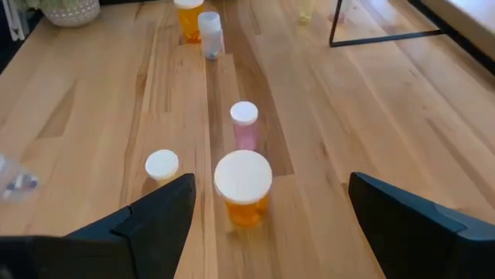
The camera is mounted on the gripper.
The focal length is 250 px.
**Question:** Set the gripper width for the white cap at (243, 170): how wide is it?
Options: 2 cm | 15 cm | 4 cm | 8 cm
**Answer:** 4 cm

